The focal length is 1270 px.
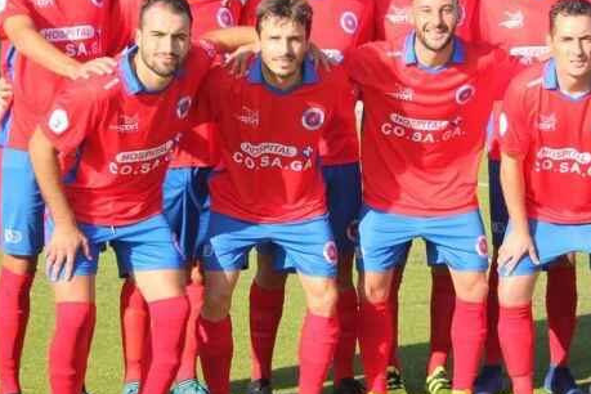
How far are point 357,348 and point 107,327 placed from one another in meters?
1.41

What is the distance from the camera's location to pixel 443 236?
18.0 feet

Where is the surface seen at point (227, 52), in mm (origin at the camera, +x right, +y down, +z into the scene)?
(-299, -636, 5577)

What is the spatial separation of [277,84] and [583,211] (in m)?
1.43

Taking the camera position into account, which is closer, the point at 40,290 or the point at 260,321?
the point at 260,321

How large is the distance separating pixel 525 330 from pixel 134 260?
1701 mm

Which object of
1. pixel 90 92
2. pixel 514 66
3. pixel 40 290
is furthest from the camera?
pixel 40 290

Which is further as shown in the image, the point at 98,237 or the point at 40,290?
the point at 40,290

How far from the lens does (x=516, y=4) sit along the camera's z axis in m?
5.97

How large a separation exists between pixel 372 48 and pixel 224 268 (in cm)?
116

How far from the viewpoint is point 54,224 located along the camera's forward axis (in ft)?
16.6

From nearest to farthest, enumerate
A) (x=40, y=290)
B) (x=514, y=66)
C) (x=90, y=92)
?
1. (x=90, y=92)
2. (x=514, y=66)
3. (x=40, y=290)

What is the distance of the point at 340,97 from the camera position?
545 centimetres

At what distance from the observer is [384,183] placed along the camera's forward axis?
5.56m

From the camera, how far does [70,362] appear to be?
16.5 feet

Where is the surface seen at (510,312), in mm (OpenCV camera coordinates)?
(931, 500, 5463)

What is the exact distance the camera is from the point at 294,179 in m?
5.38

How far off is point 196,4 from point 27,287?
4.75 ft

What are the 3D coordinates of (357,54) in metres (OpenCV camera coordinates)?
(0.27, -0.63, 5.56)

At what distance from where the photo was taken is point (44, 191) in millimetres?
4968

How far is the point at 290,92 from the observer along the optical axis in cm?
531

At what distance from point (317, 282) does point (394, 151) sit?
691 mm

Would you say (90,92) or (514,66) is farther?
(514,66)
